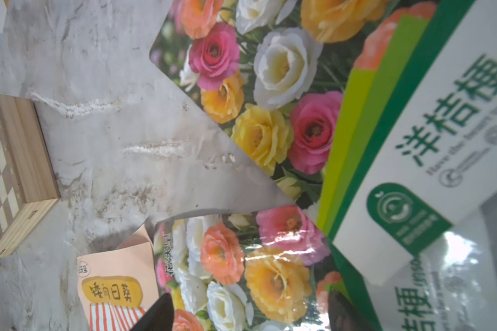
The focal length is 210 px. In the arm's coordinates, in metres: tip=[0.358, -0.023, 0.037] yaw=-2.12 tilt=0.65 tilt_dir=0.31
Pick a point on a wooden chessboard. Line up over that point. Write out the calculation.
Wooden chessboard: pixel (10, 185)
Going straight down, the gripper lands at: (272, 282)
Offset right in the picture ≈ -0.287 m
Offset up in the picture ≈ 0.039 m
Picture right, in the arm's axes = (cos(yaw), sin(yaw)) = (cos(-2.12), sin(-2.12)) = (-0.522, -0.853)
Picture up, in the arm's axes = (-sin(yaw), cos(yaw)) = (0.853, -0.522)
Move = offset right × picture right + offset up × picture up = -0.287 × (-0.522, -0.853) + 0.039 × (0.853, -0.522) = (0.183, 0.224) m
New position = tip + move = (0.358, -0.023) + (0.183, 0.224) = (0.541, 0.201) m
Length of the move = √(0.183² + 0.224²) = 0.289 m
Already lined up (within 0.02 m)? 0.289 ≥ 0.02, so no
